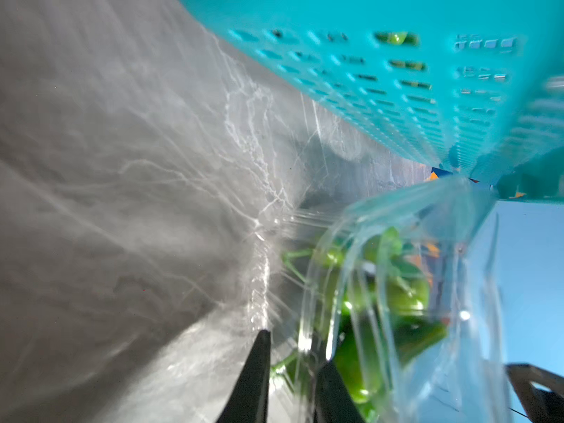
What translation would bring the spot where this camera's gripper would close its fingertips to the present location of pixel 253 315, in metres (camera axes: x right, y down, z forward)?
(-0.018, 0.000, 0.025)

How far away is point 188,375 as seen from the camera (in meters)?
0.10

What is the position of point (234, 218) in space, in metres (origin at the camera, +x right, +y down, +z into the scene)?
(-0.020, 0.002, 0.099)

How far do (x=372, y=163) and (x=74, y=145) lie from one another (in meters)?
0.22

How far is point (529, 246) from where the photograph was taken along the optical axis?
572 millimetres

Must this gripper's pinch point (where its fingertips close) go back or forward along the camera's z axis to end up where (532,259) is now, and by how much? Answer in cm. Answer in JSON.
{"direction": "forward", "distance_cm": 47.3}

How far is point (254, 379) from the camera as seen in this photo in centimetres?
6.9

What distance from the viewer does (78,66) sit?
5.4 centimetres

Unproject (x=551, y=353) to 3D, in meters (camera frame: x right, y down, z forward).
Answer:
(0.647, 0.317, 0.546)

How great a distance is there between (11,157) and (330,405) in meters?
0.09

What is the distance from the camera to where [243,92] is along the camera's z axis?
9.1 cm

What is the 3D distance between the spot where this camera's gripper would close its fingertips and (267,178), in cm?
6.6

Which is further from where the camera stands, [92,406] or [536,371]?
[536,371]

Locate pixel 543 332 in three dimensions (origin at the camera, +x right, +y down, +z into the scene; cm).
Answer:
(63.7, 27.6, 55.5)

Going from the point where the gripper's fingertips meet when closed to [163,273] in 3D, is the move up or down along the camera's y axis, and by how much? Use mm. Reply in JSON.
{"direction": "up", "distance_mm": 30}

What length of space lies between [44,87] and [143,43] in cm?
2.5

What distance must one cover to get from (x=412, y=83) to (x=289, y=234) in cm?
8.9

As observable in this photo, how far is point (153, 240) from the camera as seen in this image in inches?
2.95

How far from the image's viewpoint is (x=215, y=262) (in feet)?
0.31

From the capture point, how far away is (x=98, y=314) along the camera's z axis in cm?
6.7

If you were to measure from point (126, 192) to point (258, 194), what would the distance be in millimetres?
52

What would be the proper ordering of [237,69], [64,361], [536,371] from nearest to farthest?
[64,361] → [237,69] → [536,371]

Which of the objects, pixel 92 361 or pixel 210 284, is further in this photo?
pixel 210 284

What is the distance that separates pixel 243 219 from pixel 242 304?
0.04 meters

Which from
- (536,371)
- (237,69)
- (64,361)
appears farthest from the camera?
(536,371)

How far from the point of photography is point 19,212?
52 mm
